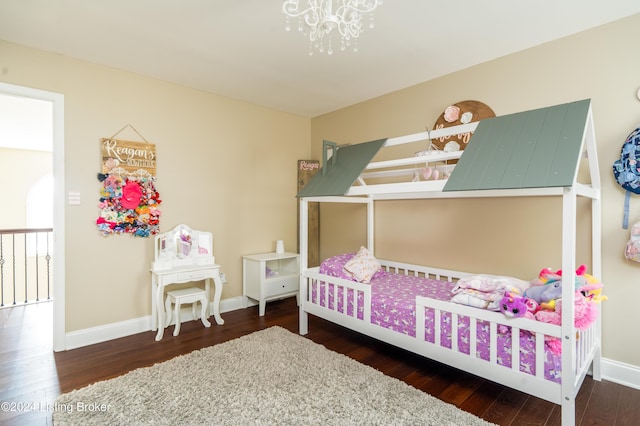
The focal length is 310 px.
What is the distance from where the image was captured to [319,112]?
14.1 ft

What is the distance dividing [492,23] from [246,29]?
1.76 meters

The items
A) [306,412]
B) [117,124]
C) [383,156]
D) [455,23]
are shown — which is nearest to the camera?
[306,412]

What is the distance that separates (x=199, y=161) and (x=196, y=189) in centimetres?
32

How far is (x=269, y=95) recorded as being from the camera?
3.65 m

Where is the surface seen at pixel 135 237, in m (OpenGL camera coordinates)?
(-1.83, -0.24, -3.11)

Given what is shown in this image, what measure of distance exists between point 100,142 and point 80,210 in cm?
65

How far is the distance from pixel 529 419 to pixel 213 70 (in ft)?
11.8

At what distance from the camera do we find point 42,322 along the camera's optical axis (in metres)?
3.40

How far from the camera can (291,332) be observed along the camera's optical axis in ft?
10.1

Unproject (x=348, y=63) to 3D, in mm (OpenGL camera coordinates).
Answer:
(256, 1342, -2811)

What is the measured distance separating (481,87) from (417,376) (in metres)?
2.48

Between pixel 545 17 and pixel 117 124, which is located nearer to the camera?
pixel 545 17

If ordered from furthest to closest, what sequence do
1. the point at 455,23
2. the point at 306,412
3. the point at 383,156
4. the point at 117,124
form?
the point at 383,156, the point at 117,124, the point at 455,23, the point at 306,412

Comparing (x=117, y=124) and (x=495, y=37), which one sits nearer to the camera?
(x=495, y=37)

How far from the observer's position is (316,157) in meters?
4.53

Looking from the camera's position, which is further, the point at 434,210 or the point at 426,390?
the point at 434,210

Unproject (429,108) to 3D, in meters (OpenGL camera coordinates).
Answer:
(1.10, 1.05, -3.16)

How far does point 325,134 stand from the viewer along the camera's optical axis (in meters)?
4.35

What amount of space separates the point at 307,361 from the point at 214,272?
4.60 feet

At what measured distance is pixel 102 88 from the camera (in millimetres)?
2896

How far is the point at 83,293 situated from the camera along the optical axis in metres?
2.83

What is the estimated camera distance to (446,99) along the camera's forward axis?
3027mm
